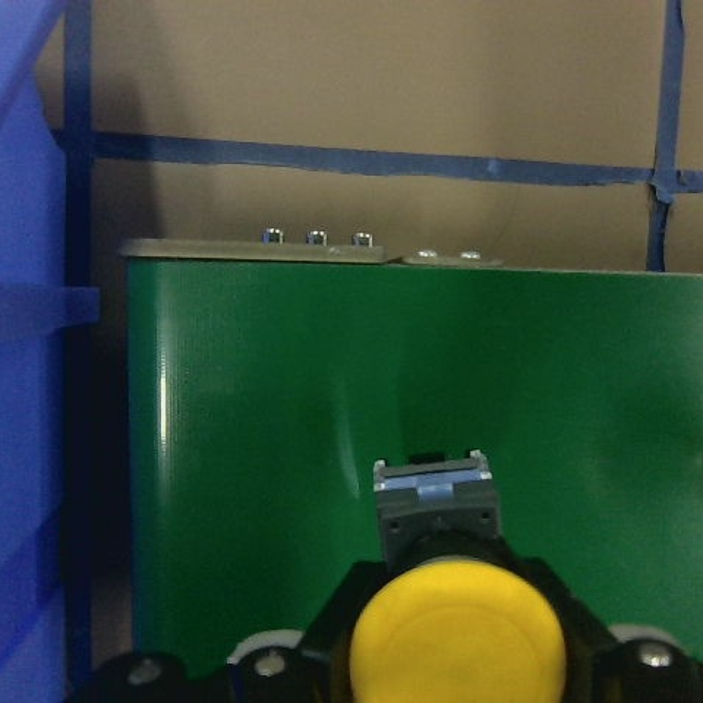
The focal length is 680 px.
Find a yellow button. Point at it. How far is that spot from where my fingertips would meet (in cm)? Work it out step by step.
Where the fingertips would meet: pixel (444, 597), depth ~ 16.0 cm
Yellow button: pixel (457, 630), depth ~ 11.6 cm
Forward = object depth - fingertip depth = 11.6 - 16.0 = -4.4 cm
Right of the fingertips ~ -0.1 cm
Down from the fingertips ~ -1.0 cm
Total distance = sqrt(forward**2 + right**2 + down**2) = sqrt((-4.4)**2 + (-0.1)**2 + (-1.0)**2) = 4.5 cm
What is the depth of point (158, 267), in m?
0.202
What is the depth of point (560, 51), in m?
0.287
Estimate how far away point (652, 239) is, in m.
0.302
